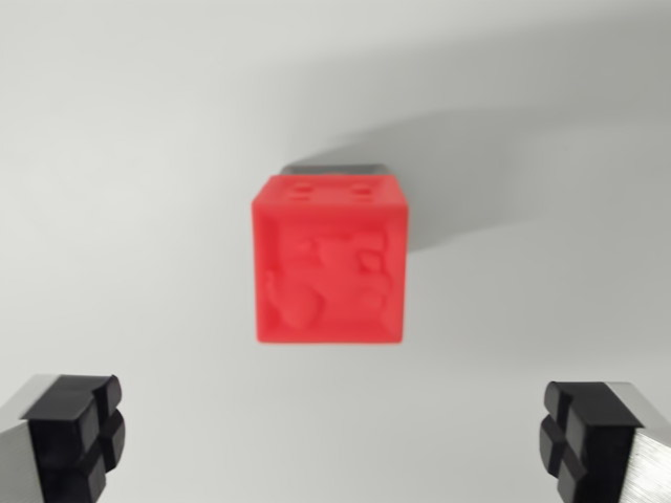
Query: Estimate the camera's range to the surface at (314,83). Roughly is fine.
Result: 27 centimetres or so.
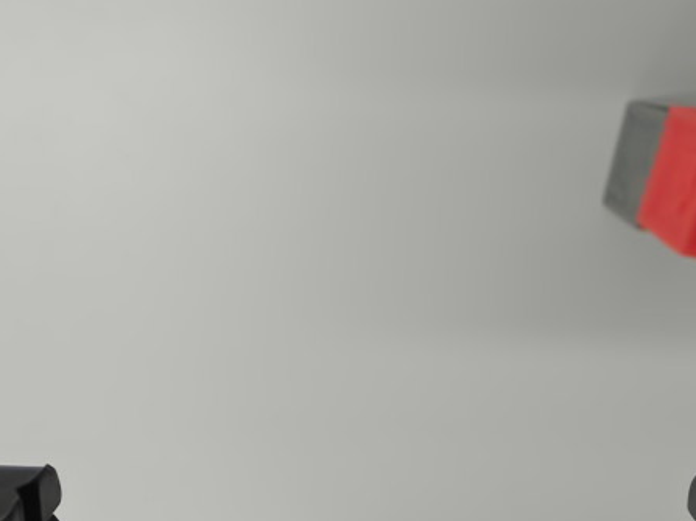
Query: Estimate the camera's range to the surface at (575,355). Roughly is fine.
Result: 44 centimetres or so.
